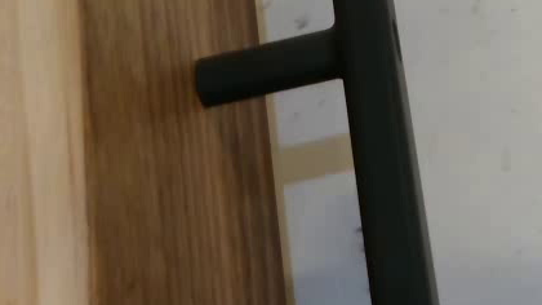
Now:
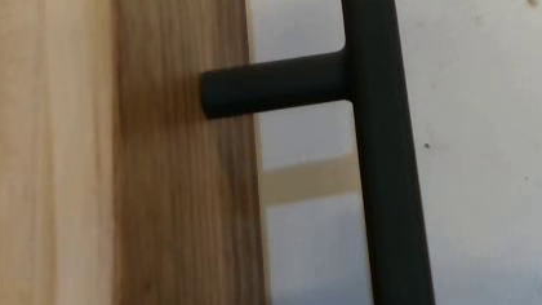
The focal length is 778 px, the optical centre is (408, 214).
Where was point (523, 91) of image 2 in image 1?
out of view
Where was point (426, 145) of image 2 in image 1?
out of view
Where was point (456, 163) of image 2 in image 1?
out of view
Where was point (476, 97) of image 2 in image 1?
out of view
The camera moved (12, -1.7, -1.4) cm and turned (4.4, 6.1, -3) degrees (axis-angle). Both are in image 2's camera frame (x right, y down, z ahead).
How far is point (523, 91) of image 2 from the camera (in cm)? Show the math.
Same point in image 1: out of view, so can't triangulate
Depth by eye ≈ 27.4 cm
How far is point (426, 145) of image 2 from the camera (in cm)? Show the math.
Same point in image 1: out of view, so can't triangulate
Depth by eye ≈ 27.2 cm
